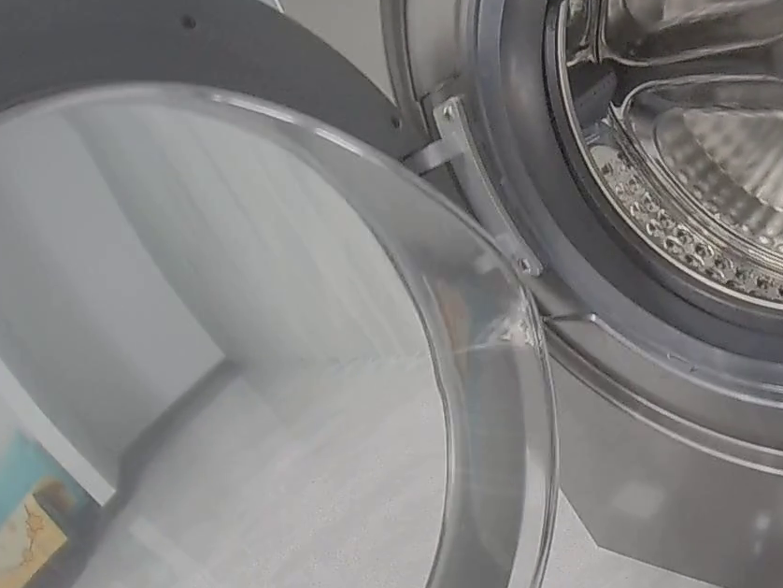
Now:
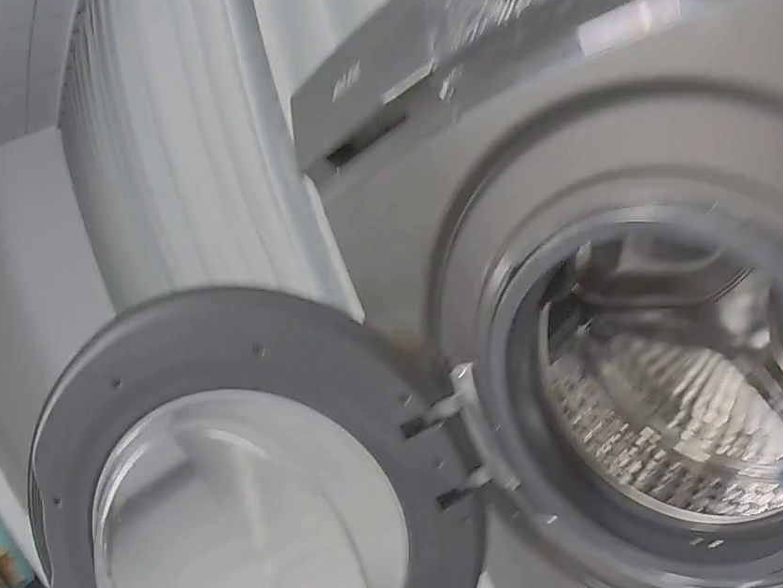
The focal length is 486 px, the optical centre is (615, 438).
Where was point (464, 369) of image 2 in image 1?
[449, 104]
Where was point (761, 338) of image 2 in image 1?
out of view
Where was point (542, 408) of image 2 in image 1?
[569, 168]
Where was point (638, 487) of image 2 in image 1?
[711, 275]
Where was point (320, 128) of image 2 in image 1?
out of view
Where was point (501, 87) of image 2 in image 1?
out of view
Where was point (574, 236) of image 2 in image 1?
out of view
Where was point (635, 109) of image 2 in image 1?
out of view
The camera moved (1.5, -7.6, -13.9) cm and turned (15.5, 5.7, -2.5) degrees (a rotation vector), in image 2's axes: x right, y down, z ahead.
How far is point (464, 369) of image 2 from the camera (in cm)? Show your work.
Match in image 1: (449, 104)
Lens distortion: too large to triangulate
Depth ≈ 43.9 cm
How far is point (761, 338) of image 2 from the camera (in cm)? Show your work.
Match in image 1: out of view, so can't triangulate
Depth ≈ 59.5 cm
